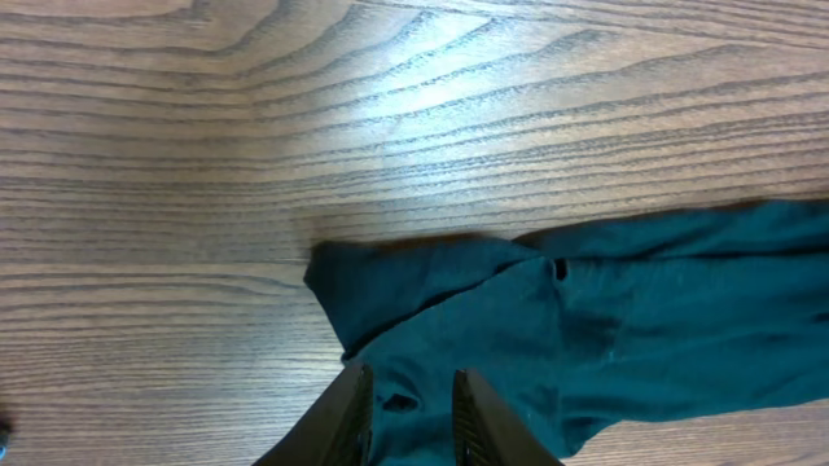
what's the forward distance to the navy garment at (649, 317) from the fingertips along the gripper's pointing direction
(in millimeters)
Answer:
About 138 mm.
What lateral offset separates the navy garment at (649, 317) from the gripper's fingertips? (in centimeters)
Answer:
Right 14 cm.
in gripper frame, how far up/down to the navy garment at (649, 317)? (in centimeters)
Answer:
Down 9 cm.
